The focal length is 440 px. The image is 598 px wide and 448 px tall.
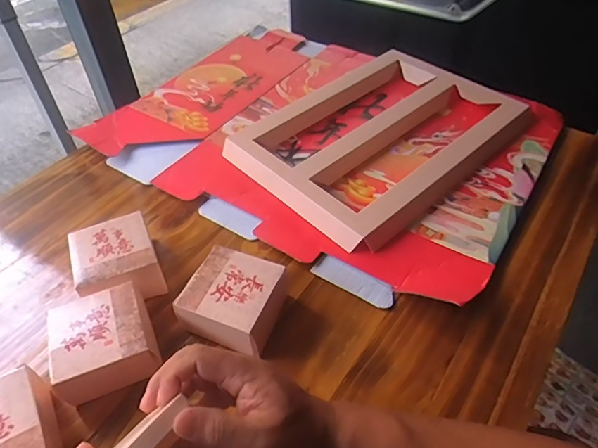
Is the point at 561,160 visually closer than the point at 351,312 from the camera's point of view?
No

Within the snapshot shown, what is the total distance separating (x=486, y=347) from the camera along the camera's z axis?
464 millimetres

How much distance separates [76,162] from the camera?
672 millimetres

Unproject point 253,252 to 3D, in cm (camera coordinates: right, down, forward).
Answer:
(-5.7, 3.5, 55.2)

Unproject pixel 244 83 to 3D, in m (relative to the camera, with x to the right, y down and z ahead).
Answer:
(-0.101, -0.258, 0.814)

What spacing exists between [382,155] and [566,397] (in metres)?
0.944

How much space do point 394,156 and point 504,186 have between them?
15.5 centimetres

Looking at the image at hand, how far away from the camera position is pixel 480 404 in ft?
1.387

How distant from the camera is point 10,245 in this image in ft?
1.847

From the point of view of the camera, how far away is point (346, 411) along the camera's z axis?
34.4 cm

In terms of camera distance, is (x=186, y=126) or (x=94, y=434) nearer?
(x=94, y=434)

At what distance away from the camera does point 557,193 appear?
2.017 ft

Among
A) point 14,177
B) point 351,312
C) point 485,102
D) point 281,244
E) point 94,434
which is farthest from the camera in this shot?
point 14,177

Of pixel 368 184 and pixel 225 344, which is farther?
pixel 368 184

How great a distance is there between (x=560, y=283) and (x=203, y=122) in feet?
1.816

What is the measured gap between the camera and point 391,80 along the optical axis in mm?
818

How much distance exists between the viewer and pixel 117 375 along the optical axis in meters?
0.427

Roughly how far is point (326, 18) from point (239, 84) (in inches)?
39.24

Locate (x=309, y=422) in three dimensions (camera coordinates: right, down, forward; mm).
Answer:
(8, 141, 315)

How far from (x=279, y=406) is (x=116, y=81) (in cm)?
103.9

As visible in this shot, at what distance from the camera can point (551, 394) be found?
1.175m

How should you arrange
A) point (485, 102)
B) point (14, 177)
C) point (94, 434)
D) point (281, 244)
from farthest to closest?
point (14, 177)
point (485, 102)
point (281, 244)
point (94, 434)

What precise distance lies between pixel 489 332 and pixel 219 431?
313mm
